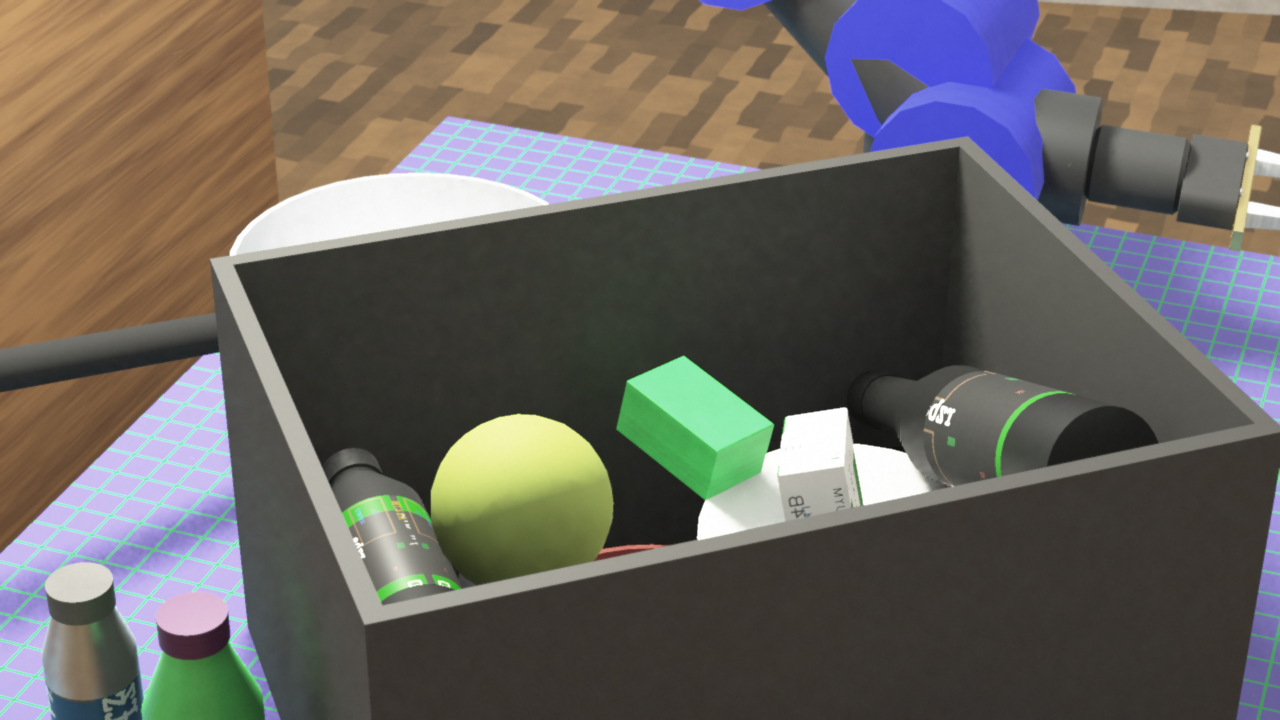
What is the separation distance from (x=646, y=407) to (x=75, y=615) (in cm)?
28.9

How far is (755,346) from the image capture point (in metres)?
1.257

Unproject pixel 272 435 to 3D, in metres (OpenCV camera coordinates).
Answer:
(-0.160, 0.033, 1.035)

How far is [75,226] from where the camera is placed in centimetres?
160.7

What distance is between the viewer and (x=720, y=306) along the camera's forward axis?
1.236m

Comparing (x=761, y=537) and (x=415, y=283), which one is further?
(x=415, y=283)

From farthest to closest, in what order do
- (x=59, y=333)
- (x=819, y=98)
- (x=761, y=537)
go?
(x=819, y=98) > (x=59, y=333) > (x=761, y=537)

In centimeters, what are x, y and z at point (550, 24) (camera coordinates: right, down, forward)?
(-15.1, -56.5, 400.9)

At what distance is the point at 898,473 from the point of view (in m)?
1.199

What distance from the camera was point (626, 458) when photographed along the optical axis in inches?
49.79

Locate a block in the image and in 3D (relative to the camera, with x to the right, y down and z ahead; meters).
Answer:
(694, 427), at (0.026, 0.032, 1.146)

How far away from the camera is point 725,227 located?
47.75 inches

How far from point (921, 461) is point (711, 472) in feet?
0.346

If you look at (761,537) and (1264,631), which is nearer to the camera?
(761,537)

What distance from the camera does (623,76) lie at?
3.832 meters

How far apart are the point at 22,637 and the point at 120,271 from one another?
48.4 cm

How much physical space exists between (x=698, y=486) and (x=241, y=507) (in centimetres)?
22.9

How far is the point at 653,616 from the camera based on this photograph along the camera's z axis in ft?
3.077
